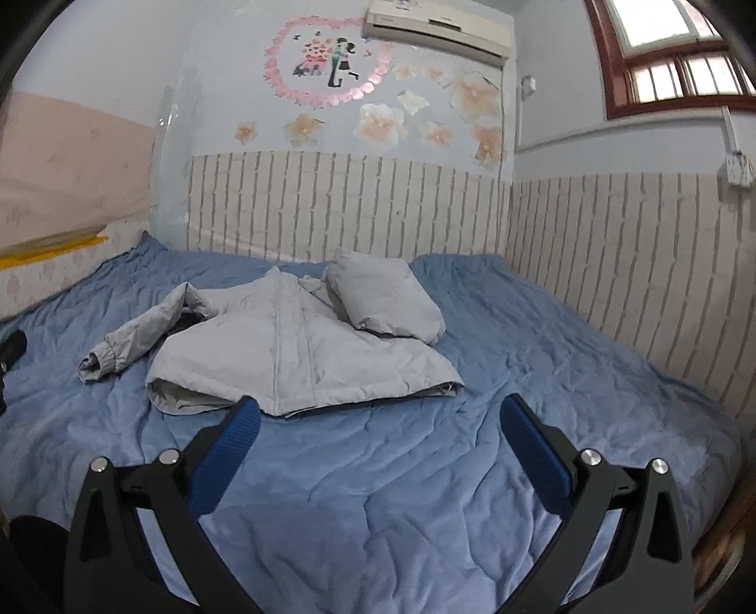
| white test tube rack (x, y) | White test tube rack not found |
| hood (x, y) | (385, 302) |
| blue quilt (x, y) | (519, 358) |
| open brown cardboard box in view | NO |
